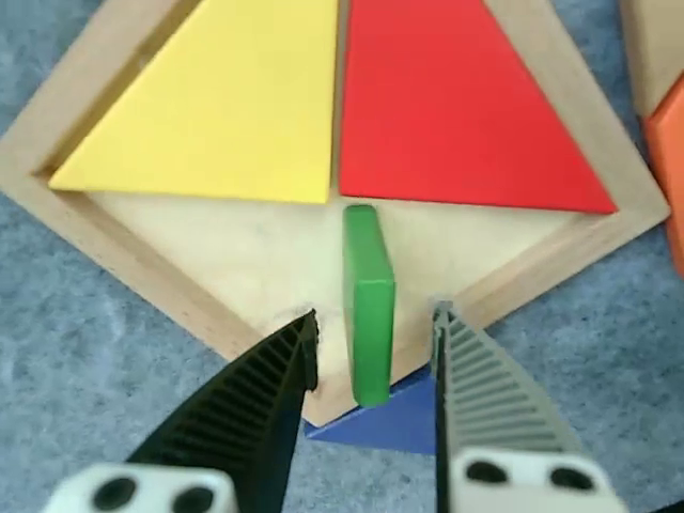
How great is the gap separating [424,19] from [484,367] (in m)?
0.072

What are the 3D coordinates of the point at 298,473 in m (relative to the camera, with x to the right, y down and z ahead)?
(-0.017, 0.083, 0.185)

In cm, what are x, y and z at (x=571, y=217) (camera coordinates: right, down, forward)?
(6.0, -1.1, 12.8)

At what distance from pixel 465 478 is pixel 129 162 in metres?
0.097

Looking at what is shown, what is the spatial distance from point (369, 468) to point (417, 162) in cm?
12.4

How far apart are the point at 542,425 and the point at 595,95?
7.1 cm

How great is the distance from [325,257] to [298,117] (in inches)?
1.63

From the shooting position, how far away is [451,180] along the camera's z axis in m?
0.116

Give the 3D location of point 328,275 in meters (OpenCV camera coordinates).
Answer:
(-0.004, 0.005, 0.138)

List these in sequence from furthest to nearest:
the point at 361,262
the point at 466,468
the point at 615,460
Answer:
the point at 615,460 > the point at 361,262 > the point at 466,468

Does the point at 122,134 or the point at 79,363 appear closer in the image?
the point at 122,134

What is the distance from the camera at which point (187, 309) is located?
0.446 ft

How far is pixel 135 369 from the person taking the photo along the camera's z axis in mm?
158

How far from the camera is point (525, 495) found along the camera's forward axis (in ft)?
0.224

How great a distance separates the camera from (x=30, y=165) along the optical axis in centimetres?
11.5

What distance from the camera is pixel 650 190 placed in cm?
11.8

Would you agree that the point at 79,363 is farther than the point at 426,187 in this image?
Yes

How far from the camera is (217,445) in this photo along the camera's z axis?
0.278 ft

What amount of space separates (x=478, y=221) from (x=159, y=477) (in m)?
0.095

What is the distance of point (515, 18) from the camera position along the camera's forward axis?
9.8 centimetres

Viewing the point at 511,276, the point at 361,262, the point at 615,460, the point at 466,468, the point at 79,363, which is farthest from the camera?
the point at 615,460

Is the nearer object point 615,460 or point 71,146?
point 71,146

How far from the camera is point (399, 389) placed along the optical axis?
15.1 cm
